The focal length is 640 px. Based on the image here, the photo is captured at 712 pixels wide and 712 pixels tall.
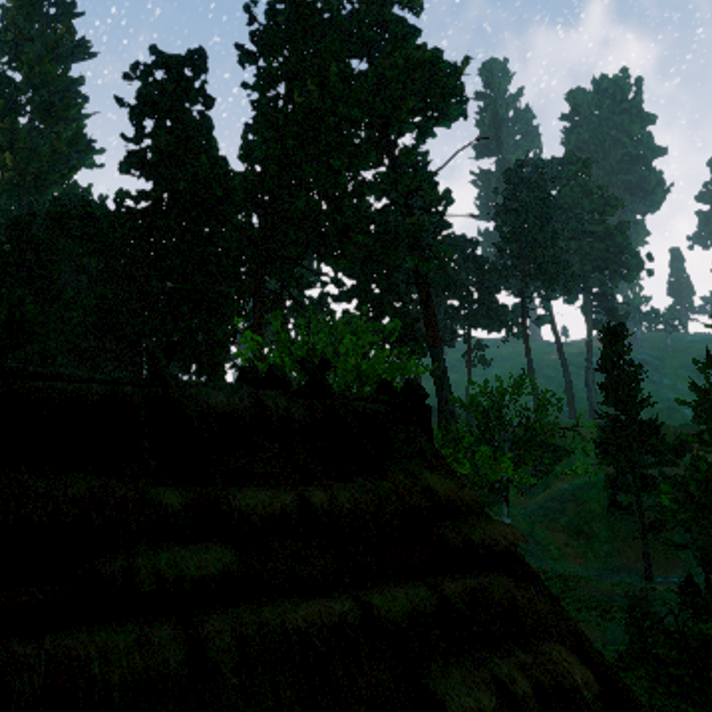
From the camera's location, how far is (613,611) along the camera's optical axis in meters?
31.8

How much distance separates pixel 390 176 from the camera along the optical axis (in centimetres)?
4800

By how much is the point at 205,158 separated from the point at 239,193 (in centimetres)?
343

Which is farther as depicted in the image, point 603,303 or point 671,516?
point 603,303

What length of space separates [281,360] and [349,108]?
36502mm

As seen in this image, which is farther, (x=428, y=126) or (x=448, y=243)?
(x=448, y=243)

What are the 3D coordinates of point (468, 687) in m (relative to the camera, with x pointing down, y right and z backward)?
(2.27, 0.75, -4.89)

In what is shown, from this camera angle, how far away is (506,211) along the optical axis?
75836mm

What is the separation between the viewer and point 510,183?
7661cm

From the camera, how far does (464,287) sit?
77.0 meters

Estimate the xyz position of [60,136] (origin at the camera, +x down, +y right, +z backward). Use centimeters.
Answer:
(-2552, -3408, -6775)

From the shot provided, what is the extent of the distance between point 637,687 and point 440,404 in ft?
87.7

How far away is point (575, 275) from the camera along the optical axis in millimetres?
72886

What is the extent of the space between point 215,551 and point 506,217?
243 ft

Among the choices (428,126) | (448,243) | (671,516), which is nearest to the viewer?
(671,516)

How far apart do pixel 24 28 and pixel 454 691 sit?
8620 cm

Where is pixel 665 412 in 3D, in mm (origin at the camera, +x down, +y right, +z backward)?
(6266, 38284, -86172)

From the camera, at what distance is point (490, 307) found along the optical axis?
74965 mm

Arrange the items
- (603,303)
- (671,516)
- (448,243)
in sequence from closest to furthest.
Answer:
(671,516) → (448,243) → (603,303)

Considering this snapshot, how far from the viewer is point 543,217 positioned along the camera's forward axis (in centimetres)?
7521

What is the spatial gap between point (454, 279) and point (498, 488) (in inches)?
1520

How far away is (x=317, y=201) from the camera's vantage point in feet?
147
